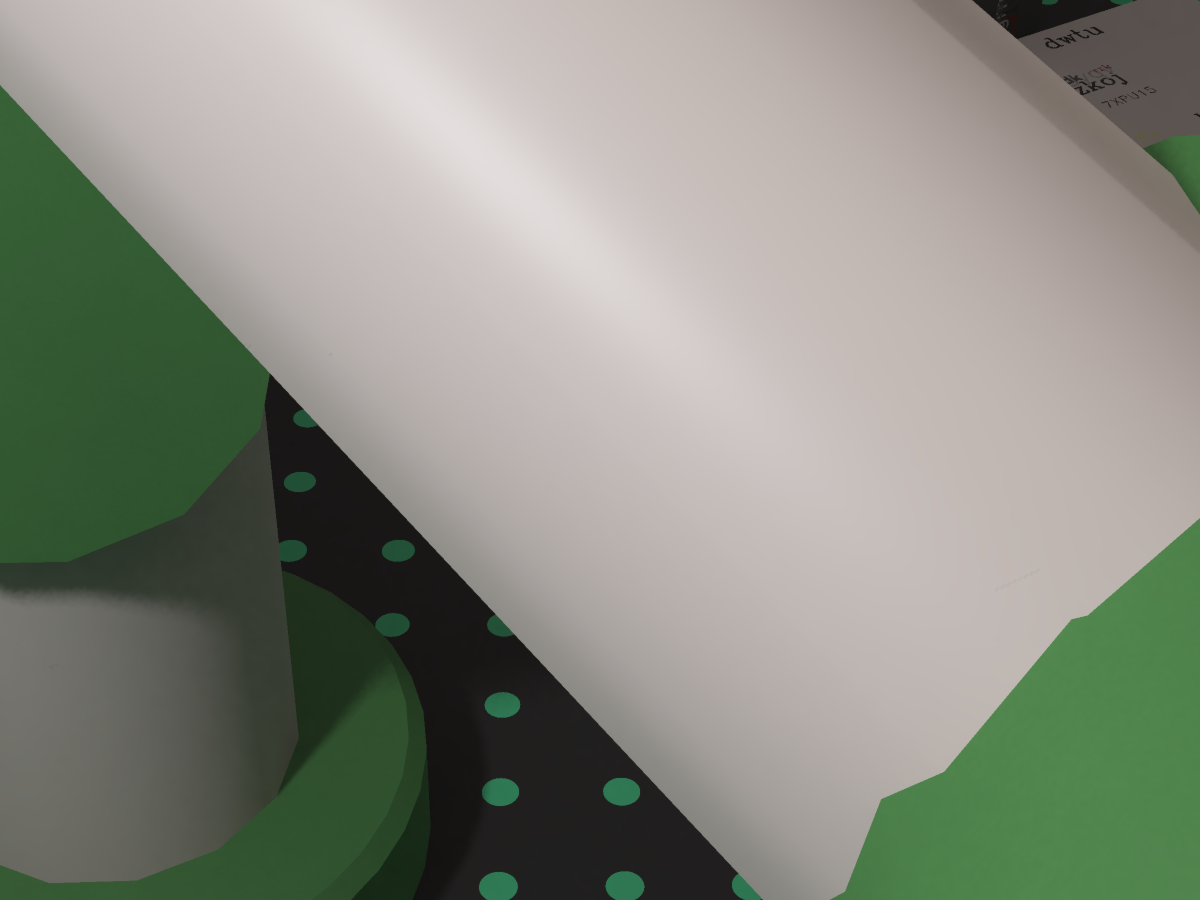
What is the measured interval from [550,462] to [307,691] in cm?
32.3

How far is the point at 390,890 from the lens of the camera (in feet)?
1.629

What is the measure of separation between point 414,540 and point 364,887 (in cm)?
15.3

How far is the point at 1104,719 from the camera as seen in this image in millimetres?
180

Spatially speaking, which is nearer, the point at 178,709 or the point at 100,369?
the point at 100,369

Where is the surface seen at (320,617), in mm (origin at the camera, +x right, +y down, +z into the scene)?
(-69, 41, 543)

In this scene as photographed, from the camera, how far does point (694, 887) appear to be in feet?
1.716

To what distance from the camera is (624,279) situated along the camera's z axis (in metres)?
0.205

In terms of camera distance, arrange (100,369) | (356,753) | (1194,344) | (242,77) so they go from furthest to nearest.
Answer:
(356,753) > (100,369) > (242,77) > (1194,344)

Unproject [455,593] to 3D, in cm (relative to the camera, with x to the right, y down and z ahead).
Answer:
(-3.9, 3.9, 60.2)

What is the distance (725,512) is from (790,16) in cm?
4.9

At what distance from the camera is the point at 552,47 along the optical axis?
210mm

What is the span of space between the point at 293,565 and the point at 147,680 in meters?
0.165

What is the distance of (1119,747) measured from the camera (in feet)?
0.581

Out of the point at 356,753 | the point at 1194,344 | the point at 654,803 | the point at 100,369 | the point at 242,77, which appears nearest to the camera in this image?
the point at 1194,344

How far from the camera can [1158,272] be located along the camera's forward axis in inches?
8.06

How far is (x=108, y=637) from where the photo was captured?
1.423 feet

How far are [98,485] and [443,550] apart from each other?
0.165m

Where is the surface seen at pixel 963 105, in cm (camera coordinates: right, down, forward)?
(3.5, -3.3, 21.1)

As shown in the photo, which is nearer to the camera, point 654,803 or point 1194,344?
point 1194,344

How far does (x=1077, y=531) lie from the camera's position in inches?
7.53

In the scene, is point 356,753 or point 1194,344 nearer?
point 1194,344

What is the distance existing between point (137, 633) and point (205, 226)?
0.718ft
